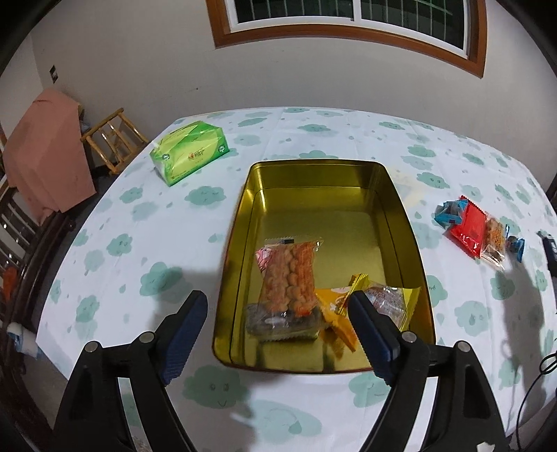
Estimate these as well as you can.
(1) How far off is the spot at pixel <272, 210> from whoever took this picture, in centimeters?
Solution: 28.0
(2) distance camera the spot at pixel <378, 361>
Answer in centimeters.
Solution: 6.7
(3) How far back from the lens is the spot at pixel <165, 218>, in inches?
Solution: 11.7
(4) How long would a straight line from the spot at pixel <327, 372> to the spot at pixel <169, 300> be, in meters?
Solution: 0.184
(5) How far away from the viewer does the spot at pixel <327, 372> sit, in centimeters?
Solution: 12.2
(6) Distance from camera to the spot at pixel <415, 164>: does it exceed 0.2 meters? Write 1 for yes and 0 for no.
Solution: 1
